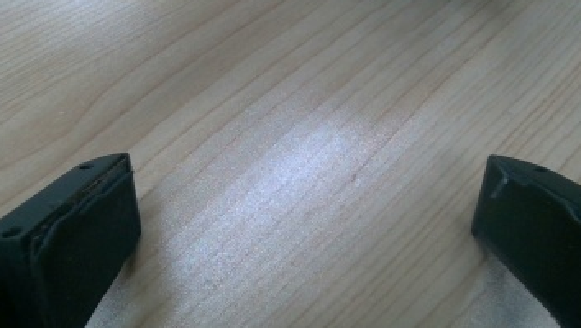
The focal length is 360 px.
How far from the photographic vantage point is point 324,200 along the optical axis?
0.336 ft

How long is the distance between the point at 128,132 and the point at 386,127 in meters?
0.080

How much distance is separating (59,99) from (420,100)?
0.117m

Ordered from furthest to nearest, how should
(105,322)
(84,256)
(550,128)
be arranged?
(550,128), (105,322), (84,256)

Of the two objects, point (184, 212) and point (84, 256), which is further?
point (184, 212)

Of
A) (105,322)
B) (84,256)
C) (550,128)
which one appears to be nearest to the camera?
(84,256)

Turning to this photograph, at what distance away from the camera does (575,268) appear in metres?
0.063

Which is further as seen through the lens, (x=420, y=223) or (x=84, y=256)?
(x=420, y=223)

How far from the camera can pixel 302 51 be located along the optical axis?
0.125 metres

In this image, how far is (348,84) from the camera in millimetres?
120

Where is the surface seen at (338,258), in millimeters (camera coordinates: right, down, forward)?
(13, 26, 96)

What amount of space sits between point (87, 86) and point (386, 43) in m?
0.102

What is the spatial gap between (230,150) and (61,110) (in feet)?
0.183

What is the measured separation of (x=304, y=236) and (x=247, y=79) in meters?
0.056

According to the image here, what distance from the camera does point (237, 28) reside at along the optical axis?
12.8 cm

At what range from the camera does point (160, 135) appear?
4.29 inches

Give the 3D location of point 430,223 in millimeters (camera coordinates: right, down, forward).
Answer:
(40, 17, 101)

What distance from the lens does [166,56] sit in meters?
0.121

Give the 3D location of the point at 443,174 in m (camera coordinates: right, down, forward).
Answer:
(0.046, 0.003, 0.107)

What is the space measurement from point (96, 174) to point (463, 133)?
4.09 inches

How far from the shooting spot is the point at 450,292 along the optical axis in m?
0.093

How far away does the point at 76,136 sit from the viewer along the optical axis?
0.108 meters

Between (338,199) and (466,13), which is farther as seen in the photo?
(466,13)
